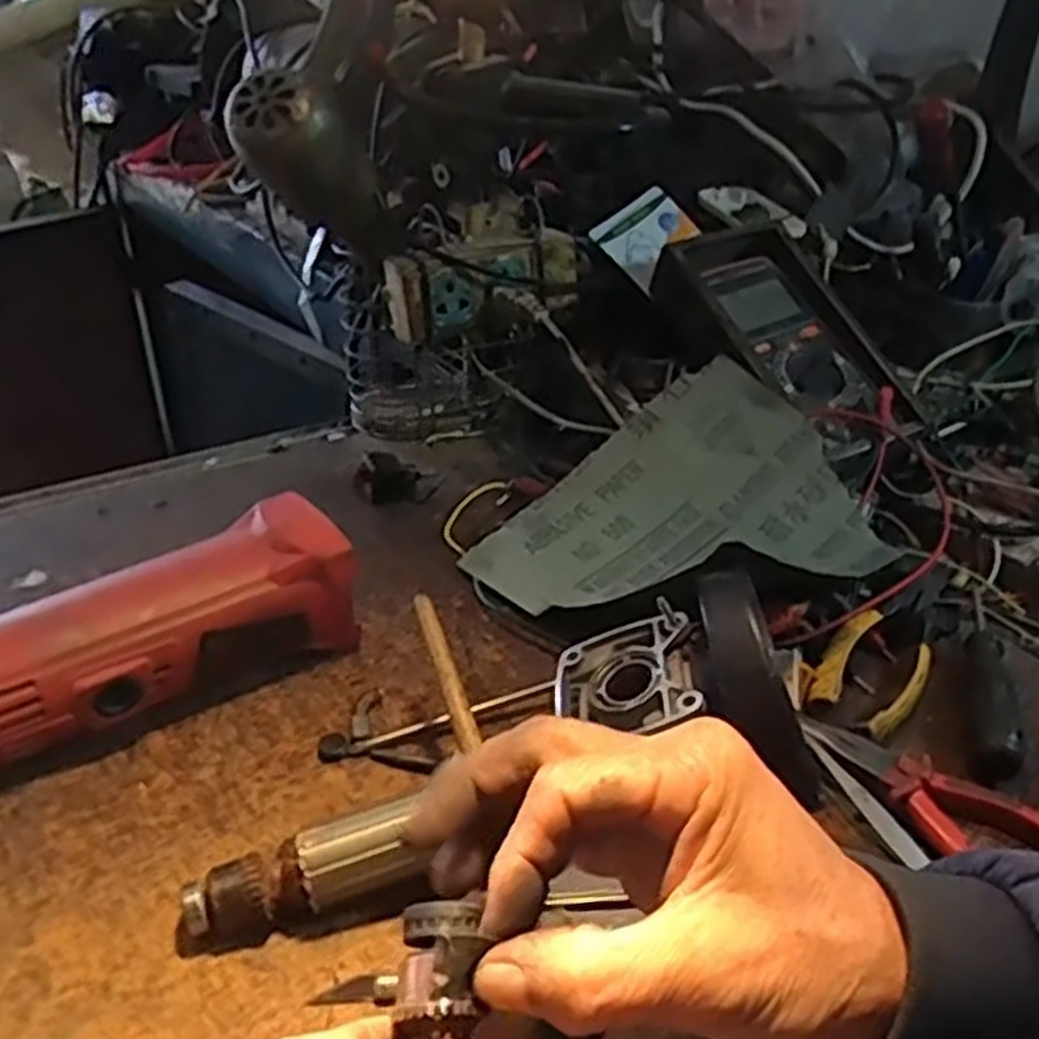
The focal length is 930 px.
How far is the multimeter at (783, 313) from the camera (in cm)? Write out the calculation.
Opposite edges: (765, 221), (923, 427)
Real size ≈ 18.6 cm
Size in the image = √((923 - 765)² + (427 - 221)²) = 260 px
Distance from the camera = focal length · real size / size in the image = 930 · 18.6 / 260 = 66.5 cm
